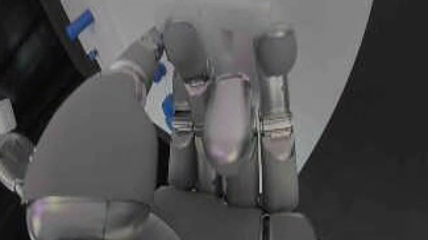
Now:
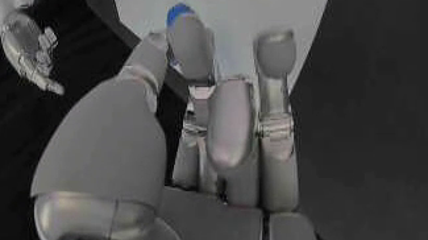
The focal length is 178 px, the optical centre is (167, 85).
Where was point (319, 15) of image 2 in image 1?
[327, 114]
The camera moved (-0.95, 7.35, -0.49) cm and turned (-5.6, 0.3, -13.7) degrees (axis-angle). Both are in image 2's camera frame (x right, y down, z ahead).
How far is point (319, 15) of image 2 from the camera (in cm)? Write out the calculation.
Match in image 1: (327, 114)
Lens distortion: too large to triangulate
Depth by eye ≈ 9.9 cm
